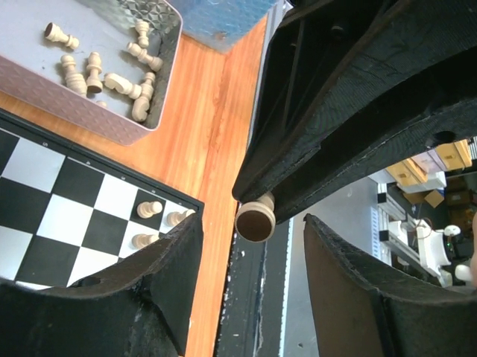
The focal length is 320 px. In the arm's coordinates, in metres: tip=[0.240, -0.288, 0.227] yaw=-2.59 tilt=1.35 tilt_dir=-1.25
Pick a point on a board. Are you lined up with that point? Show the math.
Board: at (38, 222)
Where the gripper would land if lowered straight down: (253, 219)
Offset right in the picture ≈ -0.044 m
Offset up in the picture ≈ 0.021 m
Picture right, in the arm's axes = (cos(yaw), sin(yaw)) = (cos(-2.59), sin(-2.59)) = (-0.852, -0.524)
Picture up, in the arm's axes = (-sin(yaw), cos(yaw)) = (0.524, -0.852)
Move = offset right × picture right + offset up × picture up = -0.044 × (-0.852, -0.524) + 0.021 × (0.524, -0.852) = (0.048, 0.005) m
Target = tip + move = (0.240, -0.288) + (0.048, 0.005) = (0.288, -0.283) m
Distance to move = √(0.048² + 0.005²) = 0.048 m
Lined up (within 0.02 m)? 0.048 ≥ 0.02, so no
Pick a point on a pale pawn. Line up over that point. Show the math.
Pale pawn: at (54, 33)
Where the gripper would land if lowered straight down: (253, 219)
Offset right in the picture ≈ -0.071 m
Offset up in the picture ≈ 0.200 m
Picture right, in the arm's axes = (cos(yaw), sin(yaw)) = (cos(-2.59), sin(-2.59)) = (-0.852, -0.524)
Picture up, in the arm's axes = (-sin(yaw), cos(yaw)) = (0.524, -0.852)
Move = offset right × picture right + offset up × picture up = -0.071 × (-0.852, -0.524) + 0.200 × (0.524, -0.852) = (0.165, -0.133) m
Target = tip + move = (0.240, -0.288) + (0.165, -0.133) = (0.405, -0.421) m
Distance to move = √(0.165² + (-0.133)²) = 0.212 m
Lined up before the move (within 0.02 m)? 0.212 ≥ 0.02, so no
